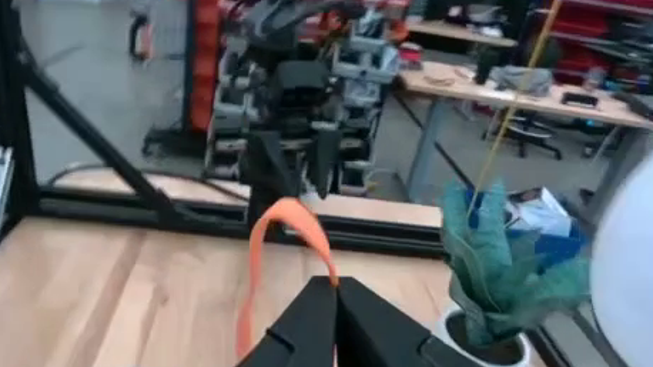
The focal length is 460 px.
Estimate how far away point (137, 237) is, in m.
0.67
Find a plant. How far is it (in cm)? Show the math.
Position in the image: (506, 292)
Endpoints: (482, 191), (538, 323)
Size in the image = √((538 − 482)² + (323 − 191)²) = 143 px
Real size ≈ 14.5 cm
Distance from the camera = focal length × real size ÷ size in the image = 460 × 14.5 ÷ 143 = 46.6 cm
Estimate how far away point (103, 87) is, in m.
3.52
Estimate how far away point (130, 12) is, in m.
5.14
